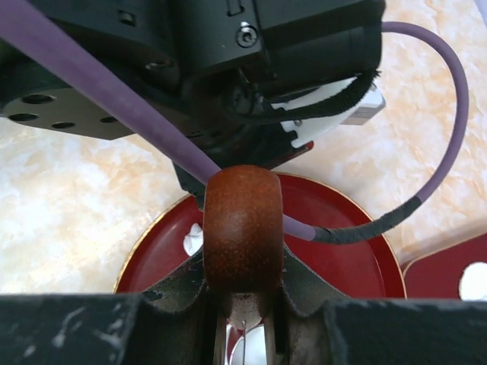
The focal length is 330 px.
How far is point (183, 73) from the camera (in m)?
0.12
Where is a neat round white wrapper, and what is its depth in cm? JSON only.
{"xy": [480, 281], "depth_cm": 39.6}
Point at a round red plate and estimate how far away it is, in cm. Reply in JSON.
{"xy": [357, 266], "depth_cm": 36.7}
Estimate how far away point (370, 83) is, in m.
0.15
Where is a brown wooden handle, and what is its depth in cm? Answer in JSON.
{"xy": [243, 201], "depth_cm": 7.0}
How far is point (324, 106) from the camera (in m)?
0.16
